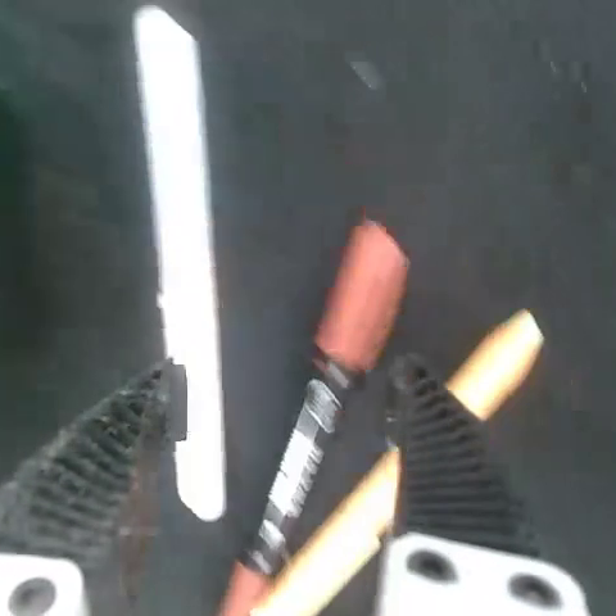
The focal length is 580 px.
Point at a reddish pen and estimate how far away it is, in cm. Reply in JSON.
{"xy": [358, 295], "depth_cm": 18.1}
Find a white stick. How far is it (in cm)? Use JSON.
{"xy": [181, 257], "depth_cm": 18.3}
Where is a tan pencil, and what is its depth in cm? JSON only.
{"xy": [487, 366], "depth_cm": 19.3}
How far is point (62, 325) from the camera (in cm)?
18.3
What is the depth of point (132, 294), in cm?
18.3
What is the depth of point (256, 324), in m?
0.188
